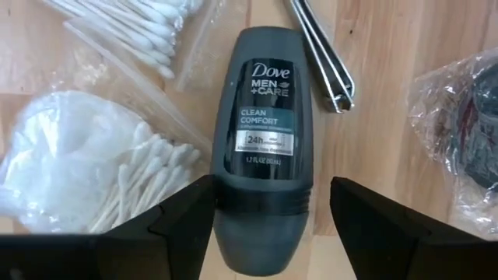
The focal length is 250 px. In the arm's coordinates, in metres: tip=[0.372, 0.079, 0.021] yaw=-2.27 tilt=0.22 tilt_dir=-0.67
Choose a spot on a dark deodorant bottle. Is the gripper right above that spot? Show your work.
Dark deodorant bottle: pixel (264, 133)
Where the gripper would land: (274, 183)
Gap right in the picture ≈ -0.004 m
Gap up in the picture ≈ 0.022 m
Picture right, in the arm's axes = (cos(yaw), sin(yaw)) = (cos(-2.27), sin(-2.27)) = (-0.644, -0.765)
Picture up, in the arm's axes = (-sin(yaw), cos(yaw)) = (0.765, -0.644)
Move = gap right × picture right + gap up × picture up = -0.004 × (-0.644, -0.765) + 0.022 × (0.765, -0.644) = (0.019, -0.011) m
New position = tip + move = (0.372, 0.079) + (0.019, -0.011) = (0.391, 0.068) m
Length of the move = √(0.019² + (-0.011)²) = 0.022 m
Lined up (within 0.02 m)? 0.022 ≥ 0.02, so no
